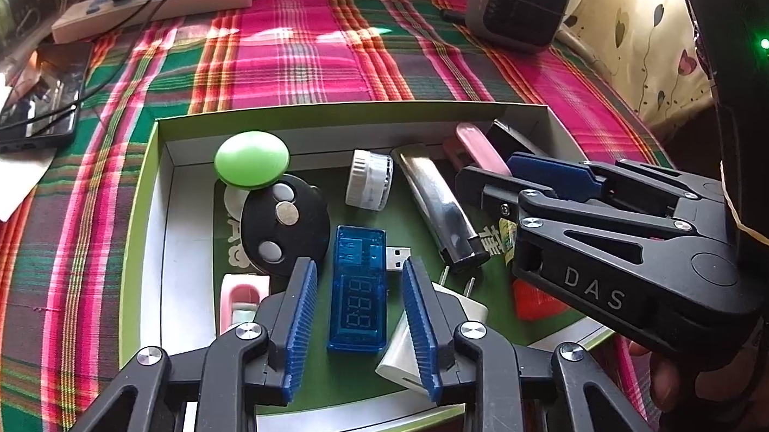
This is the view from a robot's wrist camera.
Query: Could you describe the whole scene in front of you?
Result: A shallow open box full of small items sits on a table with a brightly coloured plaid covering. Black gripper jaws with blue pads reach in from the bottom, and another black gripper marked DAS comes in from the right. A few other items, including a dark device and some cables, lie around the box.
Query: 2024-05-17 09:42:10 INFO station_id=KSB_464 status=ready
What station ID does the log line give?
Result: The station ID in the log line is KSB_464.
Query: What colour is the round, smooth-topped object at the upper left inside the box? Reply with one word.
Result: Green
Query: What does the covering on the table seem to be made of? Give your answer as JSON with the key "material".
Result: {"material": "fabric"}
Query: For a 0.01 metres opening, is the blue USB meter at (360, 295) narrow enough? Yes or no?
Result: No.
